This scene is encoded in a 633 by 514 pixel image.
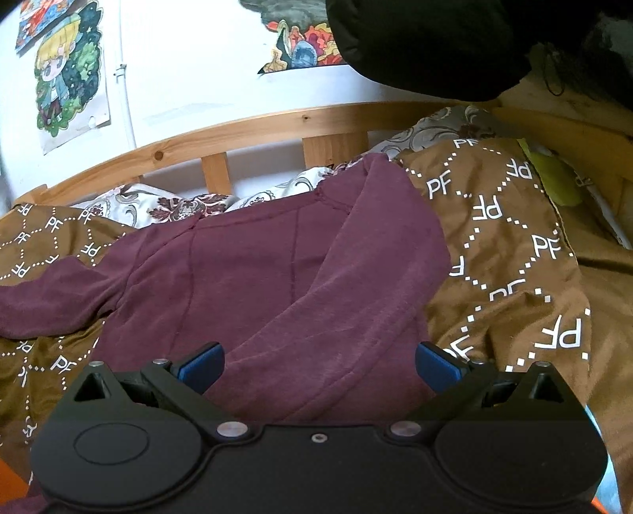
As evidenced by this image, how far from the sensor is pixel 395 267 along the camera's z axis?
26.3 cm

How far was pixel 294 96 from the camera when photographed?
494mm

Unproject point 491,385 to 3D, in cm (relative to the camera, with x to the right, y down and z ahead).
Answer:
(5.2, 3.4, 7.4)

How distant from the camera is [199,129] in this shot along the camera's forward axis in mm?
462

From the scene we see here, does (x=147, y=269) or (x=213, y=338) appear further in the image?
(x=147, y=269)

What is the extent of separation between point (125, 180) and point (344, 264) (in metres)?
0.494

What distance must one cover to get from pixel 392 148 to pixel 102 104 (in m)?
0.623

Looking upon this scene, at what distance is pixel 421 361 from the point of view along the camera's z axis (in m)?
0.122

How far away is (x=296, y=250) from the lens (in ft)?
1.010

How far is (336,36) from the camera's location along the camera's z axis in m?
0.265

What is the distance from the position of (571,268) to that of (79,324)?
517 mm

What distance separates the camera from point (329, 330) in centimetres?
23.8

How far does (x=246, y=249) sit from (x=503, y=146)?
0.320m

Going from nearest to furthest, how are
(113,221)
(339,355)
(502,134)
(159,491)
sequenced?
(159,491)
(339,355)
(502,134)
(113,221)

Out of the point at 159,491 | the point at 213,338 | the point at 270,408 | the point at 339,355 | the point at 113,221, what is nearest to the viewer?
the point at 159,491

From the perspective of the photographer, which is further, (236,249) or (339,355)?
(236,249)

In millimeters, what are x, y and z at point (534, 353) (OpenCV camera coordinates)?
(132, 49, 142)

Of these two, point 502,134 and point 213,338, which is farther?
point 502,134

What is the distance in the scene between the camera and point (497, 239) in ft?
0.759

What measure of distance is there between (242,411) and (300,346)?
69mm

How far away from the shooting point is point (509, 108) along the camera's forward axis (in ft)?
1.251

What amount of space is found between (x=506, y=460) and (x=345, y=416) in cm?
14.8

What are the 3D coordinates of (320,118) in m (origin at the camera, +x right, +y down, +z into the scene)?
(0.000, -0.270, 0.464)
